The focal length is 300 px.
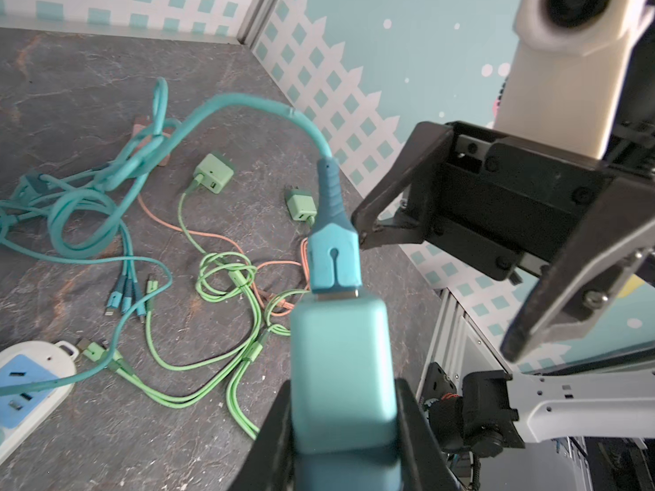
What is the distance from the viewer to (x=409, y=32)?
1.726ft

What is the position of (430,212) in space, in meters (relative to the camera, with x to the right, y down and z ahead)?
(0.062, -0.019, 0.174)

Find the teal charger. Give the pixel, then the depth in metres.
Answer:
(340, 372), 0.074 metres

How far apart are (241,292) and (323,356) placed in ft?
1.09

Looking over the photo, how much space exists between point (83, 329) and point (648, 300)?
866 millimetres

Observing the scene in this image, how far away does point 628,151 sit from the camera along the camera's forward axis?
0.528 feet

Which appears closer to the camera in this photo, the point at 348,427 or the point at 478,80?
the point at 348,427

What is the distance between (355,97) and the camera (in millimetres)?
629

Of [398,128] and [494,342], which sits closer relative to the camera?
[398,128]

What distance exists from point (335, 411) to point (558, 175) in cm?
13.1

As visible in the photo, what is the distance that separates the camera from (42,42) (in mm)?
373

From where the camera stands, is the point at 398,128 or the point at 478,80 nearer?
the point at 478,80

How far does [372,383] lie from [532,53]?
0.487 ft

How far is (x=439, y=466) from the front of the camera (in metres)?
0.06

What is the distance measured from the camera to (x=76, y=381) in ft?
0.80

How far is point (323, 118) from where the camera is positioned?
0.69m

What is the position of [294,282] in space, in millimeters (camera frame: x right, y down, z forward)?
(-48, 51, 450)

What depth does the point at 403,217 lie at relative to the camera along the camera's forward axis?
0.17 m
